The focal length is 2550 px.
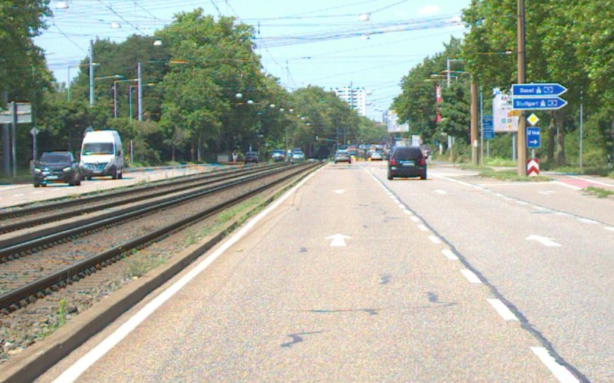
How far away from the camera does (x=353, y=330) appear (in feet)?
72.6

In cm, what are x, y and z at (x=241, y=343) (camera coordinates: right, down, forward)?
(-54, 123, 2091)

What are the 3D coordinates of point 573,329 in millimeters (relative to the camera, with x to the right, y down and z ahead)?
(2337, 1211, 22289)

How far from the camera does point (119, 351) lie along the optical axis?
65.7ft

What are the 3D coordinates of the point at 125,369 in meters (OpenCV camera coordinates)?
(-1.31, 1.27, 18.45)

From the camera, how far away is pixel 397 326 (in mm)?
22695

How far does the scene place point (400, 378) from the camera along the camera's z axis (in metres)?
17.7

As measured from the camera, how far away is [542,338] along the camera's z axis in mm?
21207

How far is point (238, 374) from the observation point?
18.0m

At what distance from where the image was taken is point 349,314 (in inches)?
958

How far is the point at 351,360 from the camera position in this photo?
1909 cm

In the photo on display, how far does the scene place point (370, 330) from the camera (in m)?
22.2
